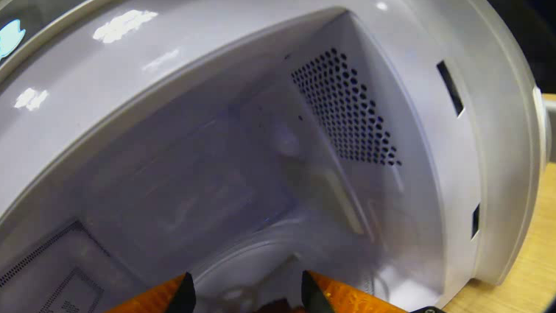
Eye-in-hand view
- Now find how far the spot at (x=242, y=300) is from the spot at (x=236, y=278).
A. 38 mm
B. 20 mm
- A.
- Could you tell me how far apart the spot at (x=227, y=307) and the spot at (x=172, y=286) really are?
A. 59 mm
B. 115 mm
- B.
- For this image, determine the depth of the spot at (x=172, y=286).
A. 97 mm
B. 60 mm
- A.
- Would you say the spot at (x=167, y=296) or the spot at (x=227, y=307) is farther from the camera?
A. the spot at (x=167, y=296)
B. the spot at (x=227, y=307)
- B.
- For this image, determine the depth of the spot at (x=236, y=278).
A. 213 mm
B. 147 mm
C. 307 mm
- A.
- The spot at (x=294, y=242) or the spot at (x=242, y=300), farther from camera?
A. the spot at (x=242, y=300)
B. the spot at (x=294, y=242)
- B.
